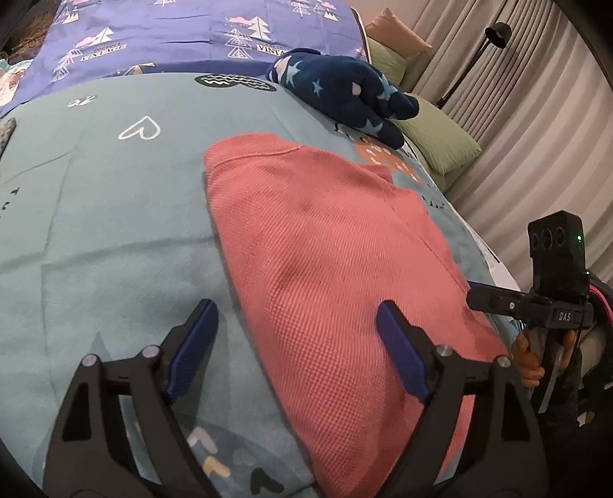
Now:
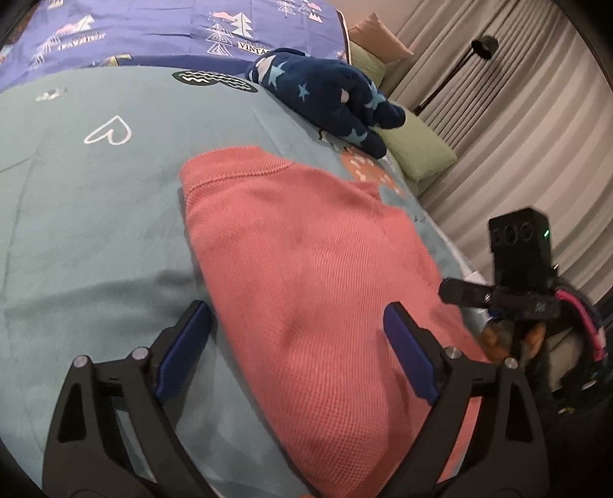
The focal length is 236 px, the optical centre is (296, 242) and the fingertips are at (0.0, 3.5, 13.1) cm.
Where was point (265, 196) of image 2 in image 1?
[277, 171]
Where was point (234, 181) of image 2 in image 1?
[250, 159]
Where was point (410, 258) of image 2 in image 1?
[422, 236]
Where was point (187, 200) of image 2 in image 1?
[209, 177]
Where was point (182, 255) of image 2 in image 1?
[204, 222]
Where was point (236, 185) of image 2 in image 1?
[252, 163]
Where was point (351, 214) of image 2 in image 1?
[360, 192]
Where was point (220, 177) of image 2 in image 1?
[239, 156]
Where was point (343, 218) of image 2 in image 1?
[349, 195]
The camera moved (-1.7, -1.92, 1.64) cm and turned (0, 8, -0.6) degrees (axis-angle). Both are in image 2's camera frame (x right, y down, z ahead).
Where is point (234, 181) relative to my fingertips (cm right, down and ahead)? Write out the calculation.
In image 1: (250, 159)
Lens distortion: too large to triangulate
Depth: about 13.2 cm
Right of the camera: about -3.6 cm
Down from the camera: about -3.6 cm
Offset = (right, down, depth) - fingertips = (-3.6, -3.6, 13.2) - (0.0, 3.5, 13.1) = (-3.6, -7.1, 0.1) cm
If I closed now, would that point be between the fingertips? no
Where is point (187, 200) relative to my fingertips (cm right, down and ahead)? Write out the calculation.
In image 1: (209, 177)
Lens distortion: too large to triangulate
Depth: about 12.2 cm
Right of the camera: about -6.1 cm
Down from the camera: about -2.3 cm
Offset = (right, down, depth) - fingertips = (-6.1, -2.3, 12.2) - (0.0, 3.5, 13.1) = (-6.1, -5.8, -0.9) cm
If I closed now, would that point be between the fingertips? no
